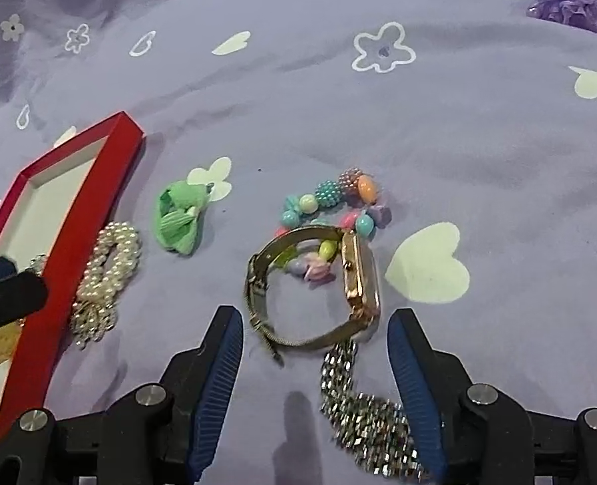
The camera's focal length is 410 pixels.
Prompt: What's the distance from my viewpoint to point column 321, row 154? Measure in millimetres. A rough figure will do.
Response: approximately 221 millimeters

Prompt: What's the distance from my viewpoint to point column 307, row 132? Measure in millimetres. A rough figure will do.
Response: approximately 233 millimeters

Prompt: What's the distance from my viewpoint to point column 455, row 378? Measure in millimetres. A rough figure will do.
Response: approximately 85 millimeters

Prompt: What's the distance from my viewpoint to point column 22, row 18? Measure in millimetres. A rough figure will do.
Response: approximately 425 millimeters

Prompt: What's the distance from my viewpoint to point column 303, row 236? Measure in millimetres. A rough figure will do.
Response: approximately 193 millimeters

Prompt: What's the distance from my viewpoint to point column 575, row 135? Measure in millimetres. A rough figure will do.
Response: approximately 155 millimeters

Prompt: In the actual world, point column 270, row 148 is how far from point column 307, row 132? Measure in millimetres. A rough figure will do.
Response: approximately 24 millimeters

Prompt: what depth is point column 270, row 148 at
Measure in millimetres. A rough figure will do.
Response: approximately 240 millimeters

